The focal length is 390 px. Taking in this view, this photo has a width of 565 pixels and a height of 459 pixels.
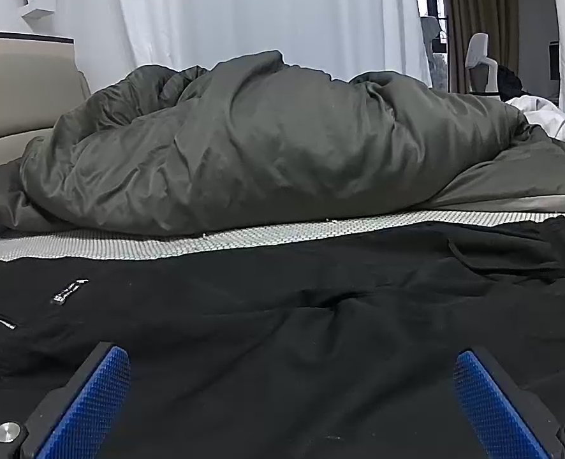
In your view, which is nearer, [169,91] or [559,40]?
[169,91]

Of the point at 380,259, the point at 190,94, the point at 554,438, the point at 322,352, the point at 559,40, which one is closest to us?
the point at 554,438

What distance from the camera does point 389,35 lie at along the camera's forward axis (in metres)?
1.55

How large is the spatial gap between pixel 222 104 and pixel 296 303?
47.3cm

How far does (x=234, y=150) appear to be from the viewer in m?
0.62

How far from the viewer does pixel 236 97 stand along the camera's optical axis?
671mm

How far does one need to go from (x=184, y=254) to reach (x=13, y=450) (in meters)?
0.53

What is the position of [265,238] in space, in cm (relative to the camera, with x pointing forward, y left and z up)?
(58.7, 2.5, -1.4)

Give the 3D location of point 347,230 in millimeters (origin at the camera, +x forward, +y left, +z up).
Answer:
(579, -98, -1)

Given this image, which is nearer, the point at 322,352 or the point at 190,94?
the point at 322,352

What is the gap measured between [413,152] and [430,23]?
321.3cm

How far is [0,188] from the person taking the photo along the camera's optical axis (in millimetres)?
733

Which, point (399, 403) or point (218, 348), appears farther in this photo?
point (218, 348)

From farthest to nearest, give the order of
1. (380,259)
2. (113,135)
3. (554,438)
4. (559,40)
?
(559,40), (113,135), (380,259), (554,438)

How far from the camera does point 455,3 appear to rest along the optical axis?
117.89 inches

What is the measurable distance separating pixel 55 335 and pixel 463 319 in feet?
1.00

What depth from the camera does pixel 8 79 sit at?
47.66 inches

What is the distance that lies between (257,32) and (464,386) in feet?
5.98

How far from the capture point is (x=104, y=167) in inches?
27.97

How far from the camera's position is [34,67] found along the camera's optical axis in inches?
54.09

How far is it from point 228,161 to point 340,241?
235 mm

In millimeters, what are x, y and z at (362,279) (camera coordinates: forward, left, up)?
(408, -85, -53)

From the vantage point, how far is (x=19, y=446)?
6.0 cm
